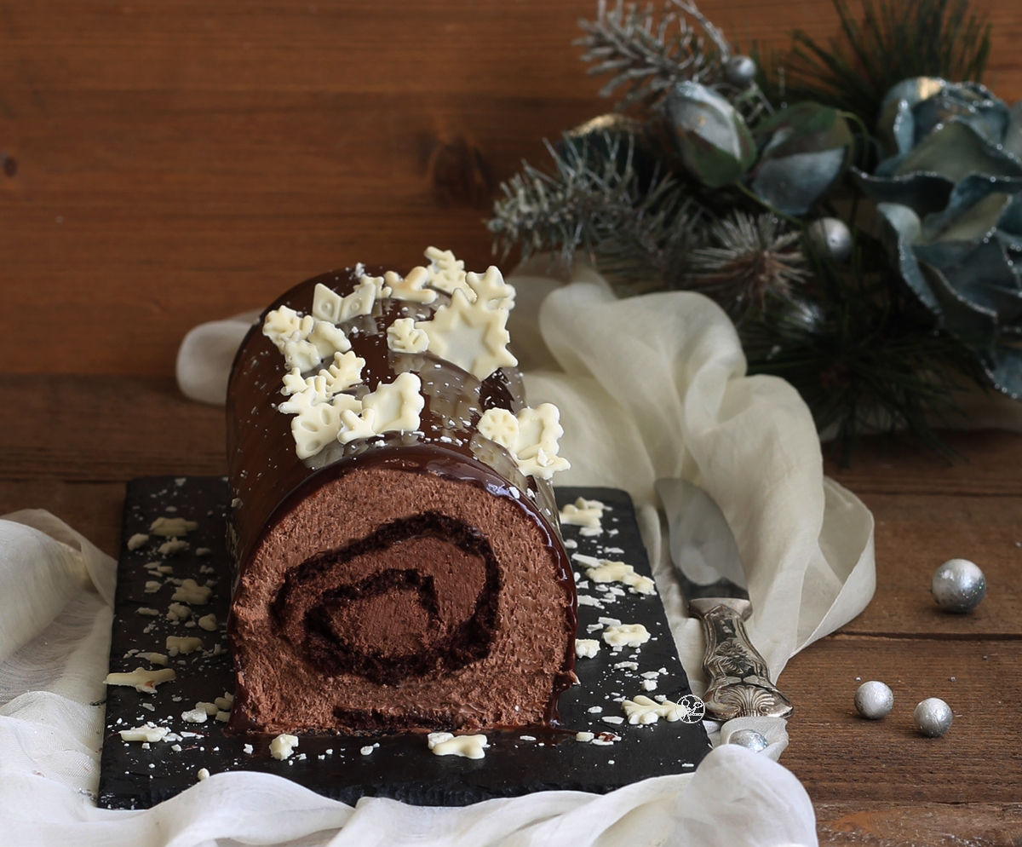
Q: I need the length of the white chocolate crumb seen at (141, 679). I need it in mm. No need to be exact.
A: 20 millimeters.
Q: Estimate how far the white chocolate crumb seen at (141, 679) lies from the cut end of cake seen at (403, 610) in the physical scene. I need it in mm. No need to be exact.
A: 76 millimeters.
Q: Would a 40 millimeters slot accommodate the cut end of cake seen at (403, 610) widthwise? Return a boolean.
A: False
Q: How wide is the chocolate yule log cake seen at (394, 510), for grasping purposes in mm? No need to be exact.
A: 85 millimeters.
